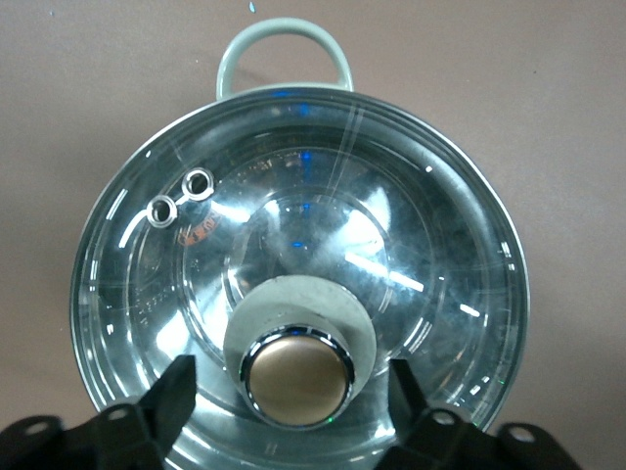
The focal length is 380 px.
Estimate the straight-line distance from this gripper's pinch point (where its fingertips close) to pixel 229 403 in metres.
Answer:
0.091

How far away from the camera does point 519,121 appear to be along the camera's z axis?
12.22 inches

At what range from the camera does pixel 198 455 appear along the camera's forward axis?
0.218m

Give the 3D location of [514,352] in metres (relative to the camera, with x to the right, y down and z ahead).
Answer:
(0.102, 0.058, 0.193)

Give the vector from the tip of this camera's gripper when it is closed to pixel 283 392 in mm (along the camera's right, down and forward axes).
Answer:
(-2, -4, -21)

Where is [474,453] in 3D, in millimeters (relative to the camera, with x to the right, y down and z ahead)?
(43, 58, 101)

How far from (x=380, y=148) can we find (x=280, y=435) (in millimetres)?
174

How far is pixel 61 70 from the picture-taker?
0.998 ft

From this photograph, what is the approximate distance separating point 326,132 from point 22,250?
12.01 inches

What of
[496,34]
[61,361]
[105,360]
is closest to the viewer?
[105,360]

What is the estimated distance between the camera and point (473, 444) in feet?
0.341

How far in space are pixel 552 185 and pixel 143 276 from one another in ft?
1.061

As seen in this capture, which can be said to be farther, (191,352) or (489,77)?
(489,77)

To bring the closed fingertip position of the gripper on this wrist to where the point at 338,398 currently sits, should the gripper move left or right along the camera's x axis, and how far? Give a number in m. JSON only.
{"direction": "right", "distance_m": 0.019}

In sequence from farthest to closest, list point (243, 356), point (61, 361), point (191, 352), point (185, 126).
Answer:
point (61, 361) → point (191, 352) → point (185, 126) → point (243, 356)

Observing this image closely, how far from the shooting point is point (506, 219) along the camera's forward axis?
0.598ft

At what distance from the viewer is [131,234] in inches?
7.77

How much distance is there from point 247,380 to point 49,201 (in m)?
0.286

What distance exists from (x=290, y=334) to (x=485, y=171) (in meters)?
0.252

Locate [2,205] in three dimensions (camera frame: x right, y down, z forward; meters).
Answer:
(-0.270, -0.029, 0.324)

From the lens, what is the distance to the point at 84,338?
19.6 cm

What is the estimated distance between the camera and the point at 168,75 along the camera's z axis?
0.305 meters

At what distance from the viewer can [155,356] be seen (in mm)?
222

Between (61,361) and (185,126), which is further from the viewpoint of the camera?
(61,361)

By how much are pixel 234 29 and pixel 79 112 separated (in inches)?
5.68

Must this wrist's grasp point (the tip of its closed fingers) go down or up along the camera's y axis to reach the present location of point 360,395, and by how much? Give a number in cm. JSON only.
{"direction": "down", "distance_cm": 2.4}

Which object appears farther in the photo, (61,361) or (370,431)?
(61,361)
